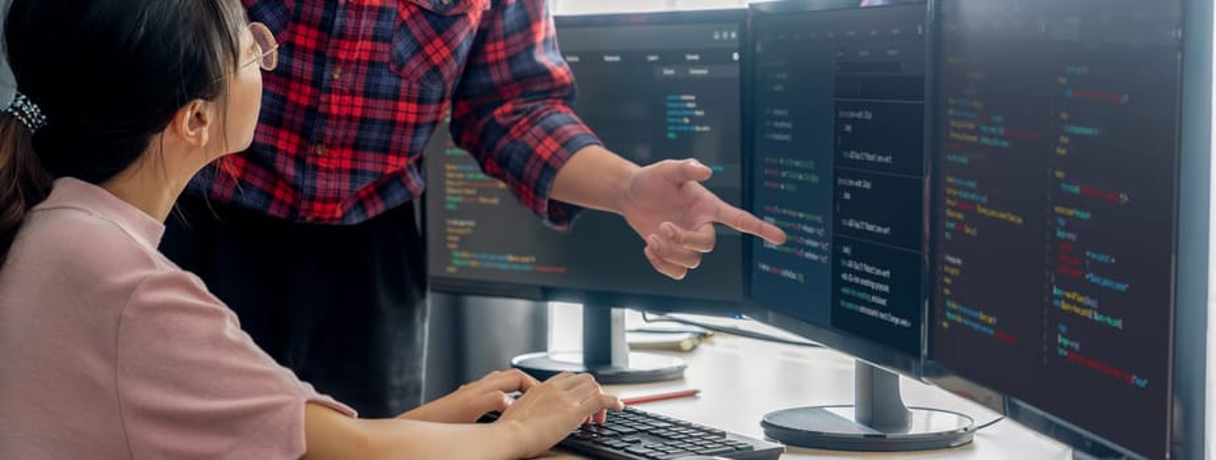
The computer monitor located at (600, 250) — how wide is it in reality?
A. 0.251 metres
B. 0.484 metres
B. 0.484 metres

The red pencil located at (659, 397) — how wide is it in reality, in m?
0.008 metres

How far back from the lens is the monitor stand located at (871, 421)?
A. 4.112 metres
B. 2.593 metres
B. 2.593 metres

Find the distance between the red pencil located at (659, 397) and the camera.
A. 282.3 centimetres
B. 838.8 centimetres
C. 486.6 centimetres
A. 282.3 centimetres

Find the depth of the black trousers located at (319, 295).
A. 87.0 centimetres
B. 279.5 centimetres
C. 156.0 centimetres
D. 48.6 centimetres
B. 279.5 centimetres

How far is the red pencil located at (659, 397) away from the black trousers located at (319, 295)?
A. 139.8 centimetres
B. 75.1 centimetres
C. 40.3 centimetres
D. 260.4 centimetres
C. 40.3 centimetres

